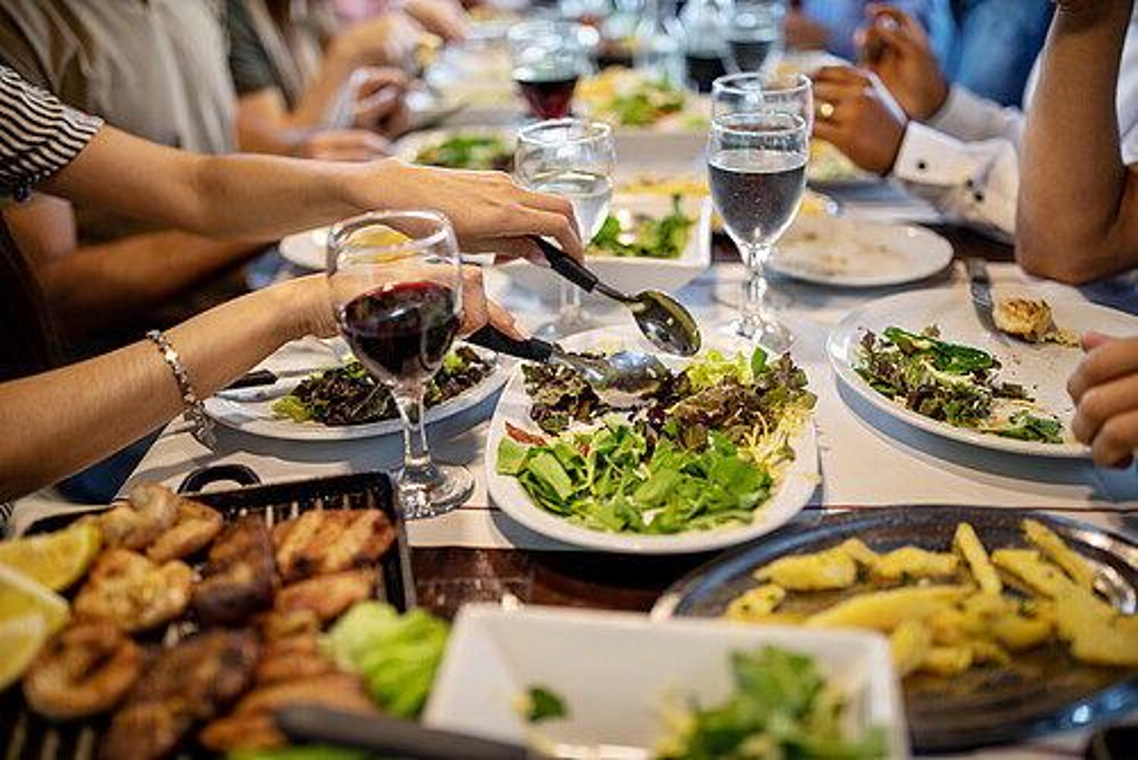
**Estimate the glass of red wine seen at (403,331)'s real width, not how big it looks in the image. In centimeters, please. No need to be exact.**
7 cm

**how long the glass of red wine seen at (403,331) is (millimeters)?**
193 mm

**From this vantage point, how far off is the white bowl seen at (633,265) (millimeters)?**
1174 mm

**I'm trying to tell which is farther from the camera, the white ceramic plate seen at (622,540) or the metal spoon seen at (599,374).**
the metal spoon

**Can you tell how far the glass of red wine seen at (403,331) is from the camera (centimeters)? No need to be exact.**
85 cm

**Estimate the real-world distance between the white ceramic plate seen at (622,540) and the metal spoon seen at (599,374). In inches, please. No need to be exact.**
8 in

